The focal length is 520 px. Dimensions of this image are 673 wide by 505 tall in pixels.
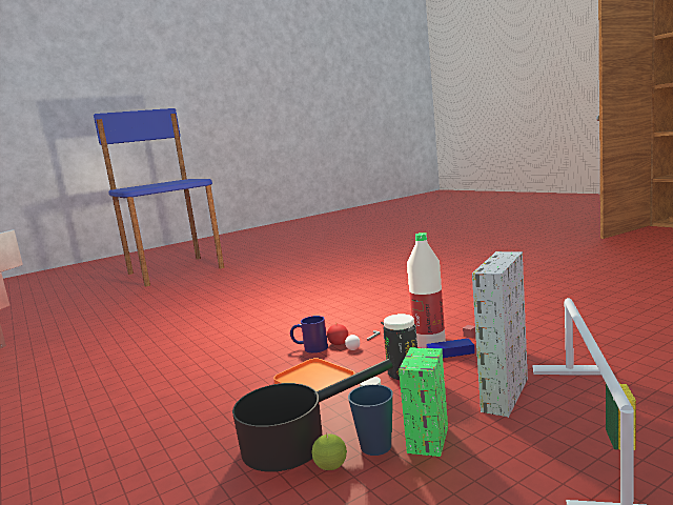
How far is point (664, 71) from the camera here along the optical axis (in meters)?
2.425

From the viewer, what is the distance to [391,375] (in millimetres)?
1276

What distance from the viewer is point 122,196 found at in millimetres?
2440

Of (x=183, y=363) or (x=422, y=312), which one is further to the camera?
(x=183, y=363)

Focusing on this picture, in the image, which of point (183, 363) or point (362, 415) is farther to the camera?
point (183, 363)

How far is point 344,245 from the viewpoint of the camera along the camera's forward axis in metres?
2.928

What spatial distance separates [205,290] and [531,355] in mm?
1461

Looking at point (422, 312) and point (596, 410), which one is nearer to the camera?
point (596, 410)

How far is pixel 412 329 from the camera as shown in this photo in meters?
1.247

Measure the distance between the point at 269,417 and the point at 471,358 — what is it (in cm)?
54.4

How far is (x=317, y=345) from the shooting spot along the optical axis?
1490mm

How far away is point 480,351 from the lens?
1057 millimetres

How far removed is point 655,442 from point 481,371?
1.043ft

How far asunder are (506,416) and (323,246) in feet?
6.514

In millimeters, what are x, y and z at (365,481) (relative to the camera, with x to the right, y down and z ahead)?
(51, 399, 915)

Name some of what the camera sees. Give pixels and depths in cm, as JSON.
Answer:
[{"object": "block", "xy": [454, 347], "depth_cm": 135.8}, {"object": "mug", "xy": [312, 334], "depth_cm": 148.2}, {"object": "jar", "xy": [399, 340], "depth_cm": 124.1}, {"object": "tray", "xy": [313, 374], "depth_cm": 135.3}]

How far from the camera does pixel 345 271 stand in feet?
7.721

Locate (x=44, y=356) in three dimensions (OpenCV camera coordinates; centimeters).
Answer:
(-96.3, 34.2, 173.0)
